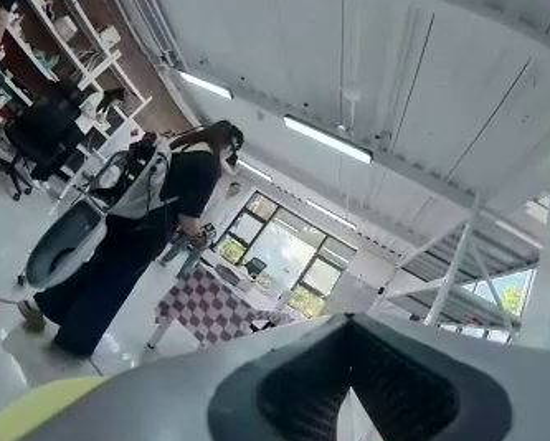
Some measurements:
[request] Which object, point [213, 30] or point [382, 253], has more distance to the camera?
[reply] point [382, 253]
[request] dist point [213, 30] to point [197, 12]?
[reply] around 0.35 m
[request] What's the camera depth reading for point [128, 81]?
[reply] around 3.83 m
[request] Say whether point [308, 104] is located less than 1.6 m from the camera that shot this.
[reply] no
